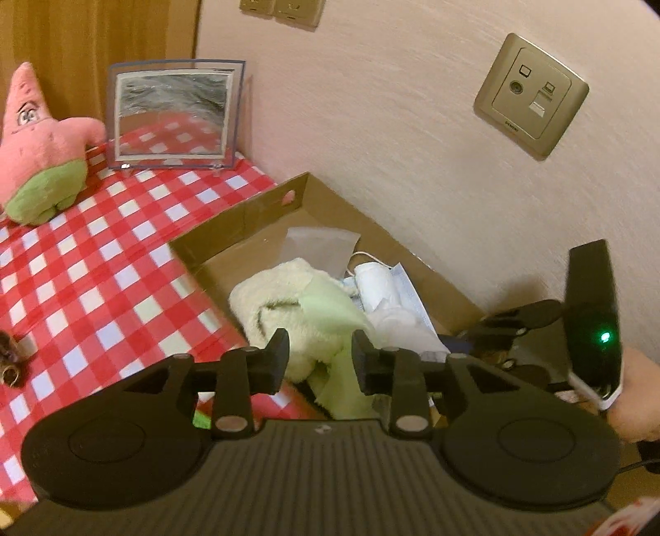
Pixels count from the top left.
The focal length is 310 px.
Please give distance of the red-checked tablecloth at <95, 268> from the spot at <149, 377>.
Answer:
32.6 cm
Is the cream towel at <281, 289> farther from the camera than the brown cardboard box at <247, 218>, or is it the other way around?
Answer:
the brown cardboard box
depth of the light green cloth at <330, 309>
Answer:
22.9 cm
